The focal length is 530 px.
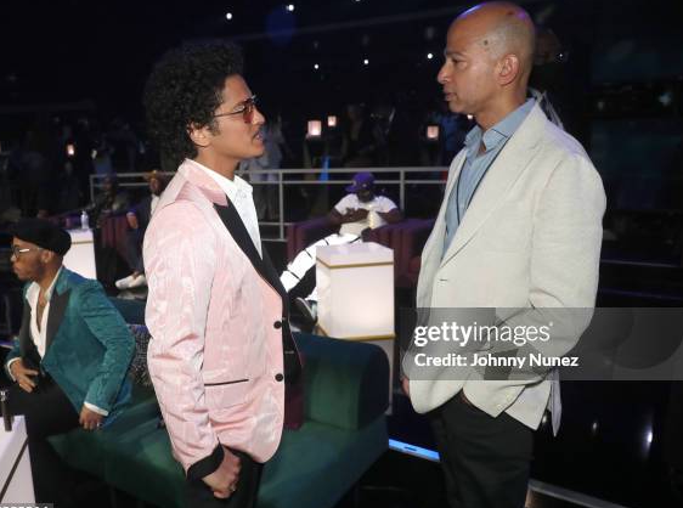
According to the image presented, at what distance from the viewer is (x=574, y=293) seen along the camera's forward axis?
1.53 meters

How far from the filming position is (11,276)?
8.63 m

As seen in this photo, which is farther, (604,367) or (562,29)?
(562,29)

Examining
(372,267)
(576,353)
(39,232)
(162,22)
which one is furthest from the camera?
(162,22)

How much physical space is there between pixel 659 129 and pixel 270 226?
7.13 meters

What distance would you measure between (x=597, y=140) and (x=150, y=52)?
11.2 m

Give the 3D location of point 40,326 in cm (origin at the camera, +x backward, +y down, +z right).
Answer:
(-289, 39, -164)

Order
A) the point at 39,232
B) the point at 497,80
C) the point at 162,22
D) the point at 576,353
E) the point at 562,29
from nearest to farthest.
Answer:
the point at 497,80
the point at 39,232
the point at 576,353
the point at 562,29
the point at 162,22

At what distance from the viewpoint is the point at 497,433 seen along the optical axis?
5.54 ft

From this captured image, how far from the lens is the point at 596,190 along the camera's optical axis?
1.54 m

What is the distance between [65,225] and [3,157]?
6365 millimetres

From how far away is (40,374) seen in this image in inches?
114

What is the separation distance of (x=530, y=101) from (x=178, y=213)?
117 cm

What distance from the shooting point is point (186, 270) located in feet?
4.49

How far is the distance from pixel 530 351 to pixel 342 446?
124cm

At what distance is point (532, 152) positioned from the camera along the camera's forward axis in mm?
1598

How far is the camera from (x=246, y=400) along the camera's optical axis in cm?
157

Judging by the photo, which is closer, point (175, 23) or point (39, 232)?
point (39, 232)

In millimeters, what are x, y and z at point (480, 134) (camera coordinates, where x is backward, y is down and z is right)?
(-1903, -425, 494)

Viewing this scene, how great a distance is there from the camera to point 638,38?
8330mm

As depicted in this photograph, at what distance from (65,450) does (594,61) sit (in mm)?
9077

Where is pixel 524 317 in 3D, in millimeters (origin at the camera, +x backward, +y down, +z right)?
(-1624, 193, 553)

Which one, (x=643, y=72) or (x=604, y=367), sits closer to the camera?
(x=604, y=367)
